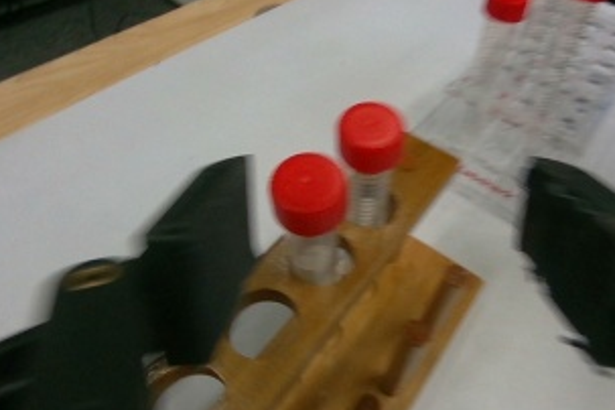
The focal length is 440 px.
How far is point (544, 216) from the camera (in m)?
0.085
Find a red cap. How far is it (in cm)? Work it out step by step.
Pixel: (309, 181)
Edge pixels: (308, 153), (308, 236)
Span in the image = 236 − 153 = 83 px
Physical span ≈ 2.3 cm
Depth = focal length × physical span / span in the image = 440 × 2.3 / 83 = 12.2 cm
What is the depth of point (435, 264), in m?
0.235
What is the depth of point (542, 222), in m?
0.087
